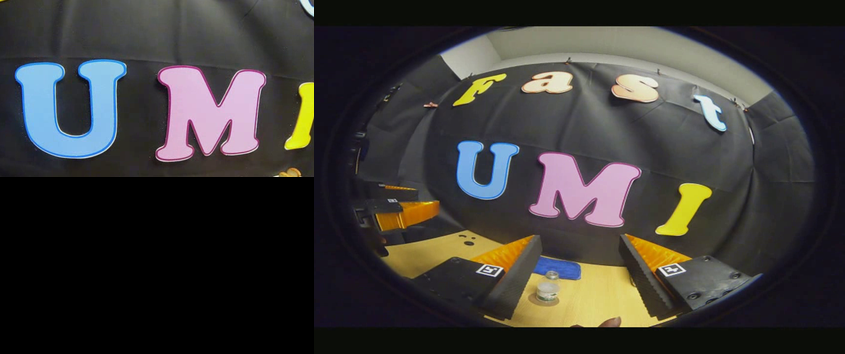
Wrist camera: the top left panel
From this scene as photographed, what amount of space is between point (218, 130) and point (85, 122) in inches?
15.31

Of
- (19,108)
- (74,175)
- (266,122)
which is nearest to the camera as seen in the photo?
(19,108)

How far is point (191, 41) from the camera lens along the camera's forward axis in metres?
0.532

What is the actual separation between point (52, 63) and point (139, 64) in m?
0.244

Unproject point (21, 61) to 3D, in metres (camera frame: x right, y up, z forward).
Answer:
(-0.392, 0.097, 0.445)

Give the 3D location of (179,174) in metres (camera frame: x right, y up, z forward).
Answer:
(0.079, -0.309, 0.542)

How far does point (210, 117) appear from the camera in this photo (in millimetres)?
531

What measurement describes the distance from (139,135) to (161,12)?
41.4cm

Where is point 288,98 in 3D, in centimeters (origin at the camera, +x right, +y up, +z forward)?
(47.5, -3.0, 56.0)

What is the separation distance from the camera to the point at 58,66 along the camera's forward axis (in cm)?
46.5

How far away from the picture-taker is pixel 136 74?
0.506 m

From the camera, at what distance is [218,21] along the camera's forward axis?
550mm

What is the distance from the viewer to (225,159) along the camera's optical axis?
552 millimetres

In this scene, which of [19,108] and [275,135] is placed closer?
[19,108]

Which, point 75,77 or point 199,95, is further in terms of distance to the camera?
point 199,95

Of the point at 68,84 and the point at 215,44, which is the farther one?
the point at 215,44

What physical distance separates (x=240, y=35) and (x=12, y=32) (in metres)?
0.729

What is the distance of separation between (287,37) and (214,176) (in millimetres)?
625

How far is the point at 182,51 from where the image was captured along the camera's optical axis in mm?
526

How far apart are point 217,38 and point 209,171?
0.478m

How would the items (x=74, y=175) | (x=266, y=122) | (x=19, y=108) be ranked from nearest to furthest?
(x=19, y=108), (x=74, y=175), (x=266, y=122)

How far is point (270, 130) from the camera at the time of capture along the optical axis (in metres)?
0.559

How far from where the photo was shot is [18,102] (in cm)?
44.4
